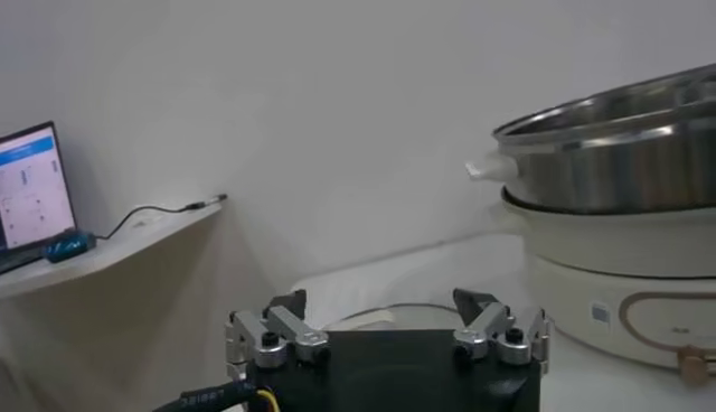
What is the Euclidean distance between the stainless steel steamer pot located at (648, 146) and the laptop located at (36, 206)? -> 1041 millimetres
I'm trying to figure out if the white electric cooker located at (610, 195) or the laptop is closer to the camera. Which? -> the white electric cooker
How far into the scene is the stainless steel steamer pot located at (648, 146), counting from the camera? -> 251 millimetres
